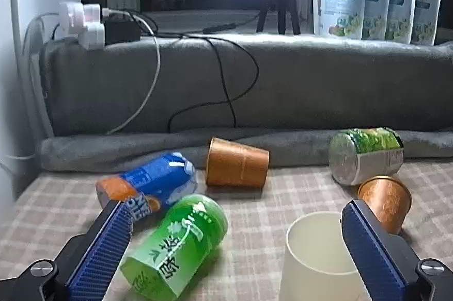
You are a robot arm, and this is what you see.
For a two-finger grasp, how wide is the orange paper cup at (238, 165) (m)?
About 0.083 meters.

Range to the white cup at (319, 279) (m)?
About 0.197 meters.

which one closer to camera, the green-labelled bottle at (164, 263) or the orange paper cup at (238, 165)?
The green-labelled bottle.

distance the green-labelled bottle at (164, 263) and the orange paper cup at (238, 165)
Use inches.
About 8.0 inches.

